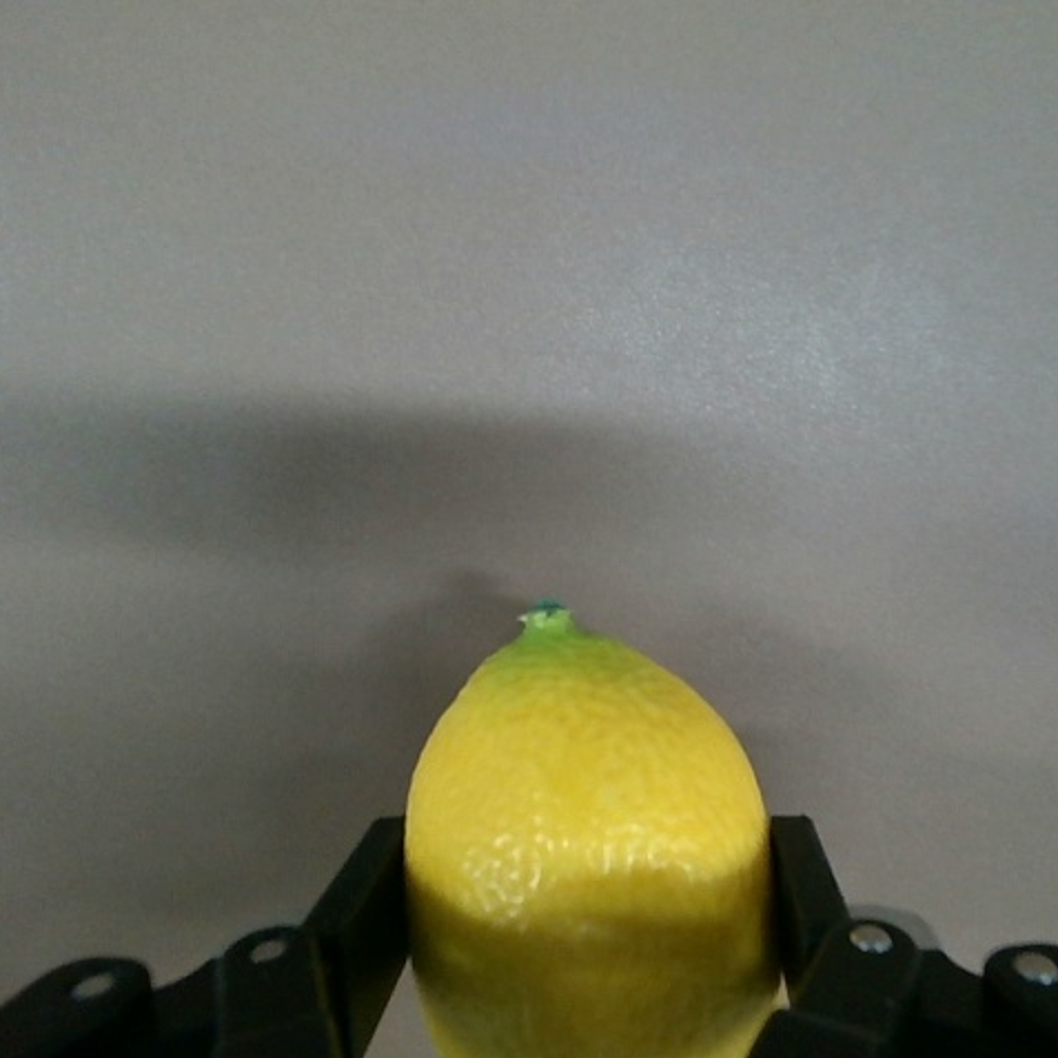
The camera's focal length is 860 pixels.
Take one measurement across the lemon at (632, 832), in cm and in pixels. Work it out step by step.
Physical size: about 5.6 cm
Edge pixels: (407, 832), (766, 832)
Size in pixels = 766 - 407 = 359 px
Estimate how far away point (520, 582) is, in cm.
18.9
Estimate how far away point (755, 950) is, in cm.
12.6
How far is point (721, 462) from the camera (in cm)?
18.8
